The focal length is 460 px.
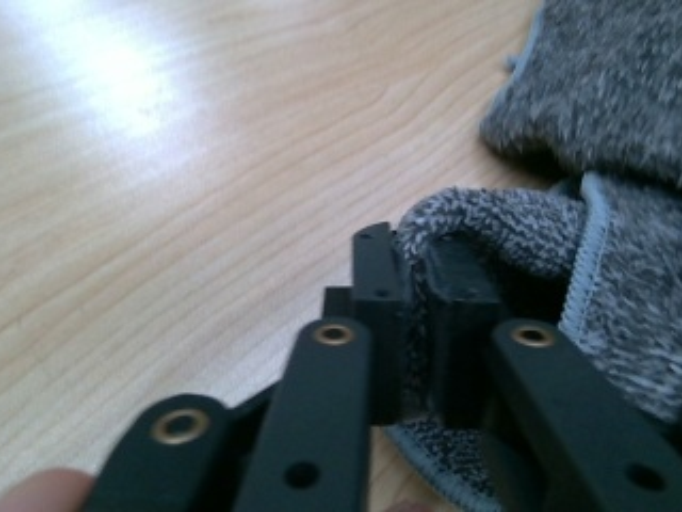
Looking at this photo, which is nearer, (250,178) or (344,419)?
(344,419)

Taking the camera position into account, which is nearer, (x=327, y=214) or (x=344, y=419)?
(x=344, y=419)

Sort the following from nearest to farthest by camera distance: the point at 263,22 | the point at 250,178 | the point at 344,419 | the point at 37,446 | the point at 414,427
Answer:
the point at 344,419, the point at 414,427, the point at 37,446, the point at 250,178, the point at 263,22

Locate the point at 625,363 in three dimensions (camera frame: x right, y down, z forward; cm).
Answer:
(5.7, 2.1, 8.9)

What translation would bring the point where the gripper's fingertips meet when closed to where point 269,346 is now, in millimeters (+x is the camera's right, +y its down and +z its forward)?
(-35, 24, 25)

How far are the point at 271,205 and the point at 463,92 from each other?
10.7 cm

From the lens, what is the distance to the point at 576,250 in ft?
0.34

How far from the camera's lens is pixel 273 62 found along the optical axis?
0.707 feet

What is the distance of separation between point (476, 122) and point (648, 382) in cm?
13.7

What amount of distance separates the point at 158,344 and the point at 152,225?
4.5 cm

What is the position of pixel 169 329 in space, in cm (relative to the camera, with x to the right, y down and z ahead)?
(-5.1, 2.2, 13.9)

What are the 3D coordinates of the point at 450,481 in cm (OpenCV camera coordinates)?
(2.2, 4.5, 9.1)

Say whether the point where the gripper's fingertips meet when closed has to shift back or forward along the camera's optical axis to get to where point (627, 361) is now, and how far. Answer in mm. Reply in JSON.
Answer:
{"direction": "back", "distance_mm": 22}

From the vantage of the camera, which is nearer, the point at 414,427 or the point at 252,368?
the point at 414,427

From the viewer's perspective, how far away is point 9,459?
11.8 centimetres

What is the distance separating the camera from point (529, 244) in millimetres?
105

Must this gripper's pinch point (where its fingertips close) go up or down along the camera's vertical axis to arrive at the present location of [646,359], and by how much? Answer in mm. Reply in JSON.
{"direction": "down", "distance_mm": 19}

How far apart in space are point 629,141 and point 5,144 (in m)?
0.21

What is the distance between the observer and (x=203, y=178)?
173mm

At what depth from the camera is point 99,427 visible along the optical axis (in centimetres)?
12.2

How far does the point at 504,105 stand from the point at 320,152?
79 millimetres

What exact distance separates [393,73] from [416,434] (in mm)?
170

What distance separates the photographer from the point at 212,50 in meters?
0.22

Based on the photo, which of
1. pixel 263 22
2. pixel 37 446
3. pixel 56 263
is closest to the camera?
pixel 37 446

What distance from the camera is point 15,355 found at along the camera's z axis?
0.436 ft

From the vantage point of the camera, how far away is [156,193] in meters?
0.17

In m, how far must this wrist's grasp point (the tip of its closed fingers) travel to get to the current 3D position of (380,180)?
0.07
